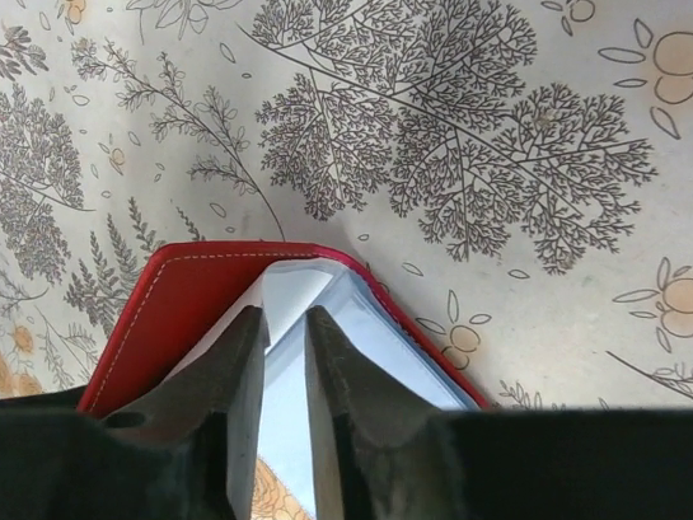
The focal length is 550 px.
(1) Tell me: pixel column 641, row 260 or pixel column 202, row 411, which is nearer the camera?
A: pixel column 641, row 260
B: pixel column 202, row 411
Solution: B
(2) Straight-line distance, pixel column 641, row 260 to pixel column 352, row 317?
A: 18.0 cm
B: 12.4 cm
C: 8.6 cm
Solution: C
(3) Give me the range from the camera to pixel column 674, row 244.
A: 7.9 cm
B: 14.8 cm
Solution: B
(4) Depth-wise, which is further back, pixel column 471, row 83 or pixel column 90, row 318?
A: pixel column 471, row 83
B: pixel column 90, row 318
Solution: B
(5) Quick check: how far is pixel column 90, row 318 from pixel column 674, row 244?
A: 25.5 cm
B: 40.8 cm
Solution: A
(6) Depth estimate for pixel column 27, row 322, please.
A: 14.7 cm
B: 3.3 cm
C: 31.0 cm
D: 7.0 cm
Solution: C
